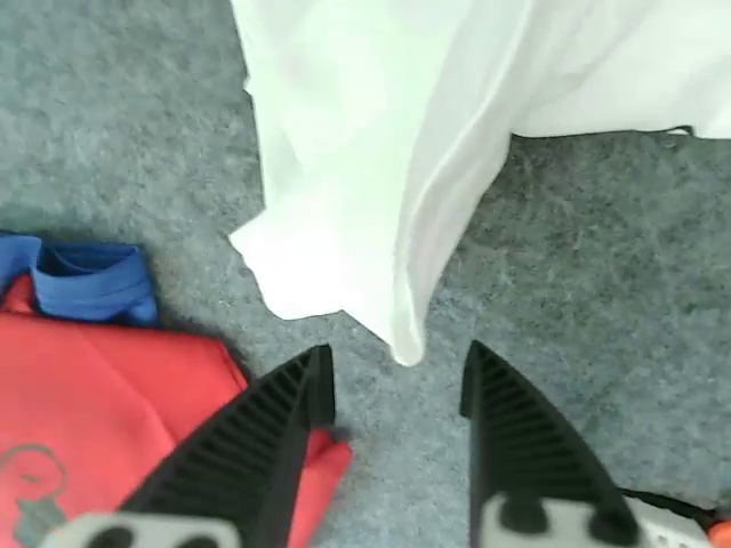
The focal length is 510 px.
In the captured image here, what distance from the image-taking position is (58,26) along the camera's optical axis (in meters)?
0.197

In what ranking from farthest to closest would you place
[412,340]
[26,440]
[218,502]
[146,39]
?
[26,440], [146,39], [412,340], [218,502]

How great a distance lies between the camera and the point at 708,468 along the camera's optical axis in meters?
0.238

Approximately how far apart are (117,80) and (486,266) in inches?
6.49

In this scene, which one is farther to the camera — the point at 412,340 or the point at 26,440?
the point at 26,440

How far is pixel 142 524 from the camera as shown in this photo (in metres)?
0.073

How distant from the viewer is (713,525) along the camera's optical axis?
0.245 metres

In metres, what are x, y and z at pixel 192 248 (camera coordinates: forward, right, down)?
(0.221, -0.073, -0.011)

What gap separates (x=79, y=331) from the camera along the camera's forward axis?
20.9cm

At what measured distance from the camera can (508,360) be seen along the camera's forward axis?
0.228 metres

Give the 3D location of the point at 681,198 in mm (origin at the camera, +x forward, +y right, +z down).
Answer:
(202, 124, -30)

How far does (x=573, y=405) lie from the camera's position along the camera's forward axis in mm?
233

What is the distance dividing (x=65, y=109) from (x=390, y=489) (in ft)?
0.721

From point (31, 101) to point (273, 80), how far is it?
0.104 metres

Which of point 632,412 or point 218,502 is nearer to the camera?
point 218,502

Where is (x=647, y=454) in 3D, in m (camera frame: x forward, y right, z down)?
(0.238, 0.130, 0.083)

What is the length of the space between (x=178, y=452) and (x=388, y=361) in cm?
14.7

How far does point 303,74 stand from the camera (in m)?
0.181

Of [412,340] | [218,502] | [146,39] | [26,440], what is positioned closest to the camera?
[218,502]

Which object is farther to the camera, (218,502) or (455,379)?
(455,379)

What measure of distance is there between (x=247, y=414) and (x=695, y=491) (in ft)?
0.781

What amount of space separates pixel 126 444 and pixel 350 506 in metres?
0.109

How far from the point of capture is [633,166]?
0.200 m
